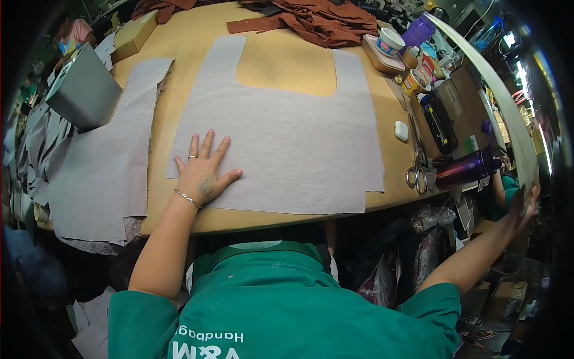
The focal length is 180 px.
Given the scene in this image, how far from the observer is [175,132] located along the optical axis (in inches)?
13.34

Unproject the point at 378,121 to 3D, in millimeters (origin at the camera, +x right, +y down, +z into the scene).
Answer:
(245, -164, 422)

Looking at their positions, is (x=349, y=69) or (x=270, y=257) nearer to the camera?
(x=270, y=257)

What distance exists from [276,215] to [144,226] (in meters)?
0.28

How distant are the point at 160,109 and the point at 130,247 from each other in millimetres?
361

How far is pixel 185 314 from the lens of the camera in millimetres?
138

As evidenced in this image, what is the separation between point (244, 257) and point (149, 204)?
0.724 ft

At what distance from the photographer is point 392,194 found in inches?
14.68

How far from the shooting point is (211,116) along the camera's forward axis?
1.171 feet

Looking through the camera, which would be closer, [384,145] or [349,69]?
[384,145]

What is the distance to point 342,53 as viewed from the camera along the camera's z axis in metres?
0.47

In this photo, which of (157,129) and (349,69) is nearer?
(157,129)

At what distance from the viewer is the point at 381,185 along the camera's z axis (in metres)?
0.38

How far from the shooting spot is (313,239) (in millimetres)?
423

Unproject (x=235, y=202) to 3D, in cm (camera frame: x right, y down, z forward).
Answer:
(-9.0, 3.5, 32.6)

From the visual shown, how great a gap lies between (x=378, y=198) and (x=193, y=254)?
1.476 feet

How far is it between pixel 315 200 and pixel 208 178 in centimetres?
19.8

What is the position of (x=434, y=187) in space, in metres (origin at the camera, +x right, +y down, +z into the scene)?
(0.427, 0.012, 0.400)

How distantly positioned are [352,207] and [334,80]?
0.34 metres

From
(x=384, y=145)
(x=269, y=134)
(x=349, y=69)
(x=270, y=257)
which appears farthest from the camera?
(x=349, y=69)

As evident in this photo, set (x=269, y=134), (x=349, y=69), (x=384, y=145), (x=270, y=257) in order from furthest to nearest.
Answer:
(x=349, y=69)
(x=384, y=145)
(x=269, y=134)
(x=270, y=257)

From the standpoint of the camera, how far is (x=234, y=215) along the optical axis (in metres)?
0.32

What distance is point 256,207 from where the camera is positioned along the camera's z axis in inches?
13.00
